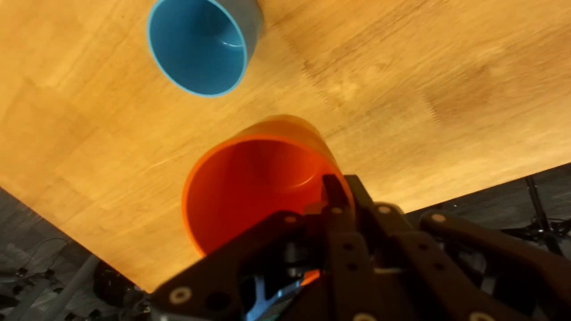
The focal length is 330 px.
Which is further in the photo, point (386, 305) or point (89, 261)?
point (89, 261)

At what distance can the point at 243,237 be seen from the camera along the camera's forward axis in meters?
0.108

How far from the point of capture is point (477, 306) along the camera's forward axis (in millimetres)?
73

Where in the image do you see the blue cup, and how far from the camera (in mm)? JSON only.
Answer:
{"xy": [201, 49], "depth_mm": 300}

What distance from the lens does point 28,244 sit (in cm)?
239.2

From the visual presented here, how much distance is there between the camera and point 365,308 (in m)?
0.072

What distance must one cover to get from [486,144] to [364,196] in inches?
9.75

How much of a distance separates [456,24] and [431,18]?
21 mm

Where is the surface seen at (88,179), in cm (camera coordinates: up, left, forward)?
(-2.6, 30.7, 50.7)

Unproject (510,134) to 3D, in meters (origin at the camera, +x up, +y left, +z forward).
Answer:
(0.026, -0.217, 0.318)

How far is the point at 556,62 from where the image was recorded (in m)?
0.271

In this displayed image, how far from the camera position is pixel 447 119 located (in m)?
0.322

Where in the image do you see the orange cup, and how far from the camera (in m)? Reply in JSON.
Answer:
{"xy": [250, 183], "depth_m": 0.220}

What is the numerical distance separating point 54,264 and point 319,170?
2.986m

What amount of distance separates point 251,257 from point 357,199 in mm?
65

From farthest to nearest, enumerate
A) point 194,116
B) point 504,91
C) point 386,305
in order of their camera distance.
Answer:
1. point 194,116
2. point 504,91
3. point 386,305

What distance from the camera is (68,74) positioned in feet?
1.281

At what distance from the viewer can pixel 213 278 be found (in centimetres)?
9.0

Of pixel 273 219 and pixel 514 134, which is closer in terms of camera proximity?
pixel 273 219
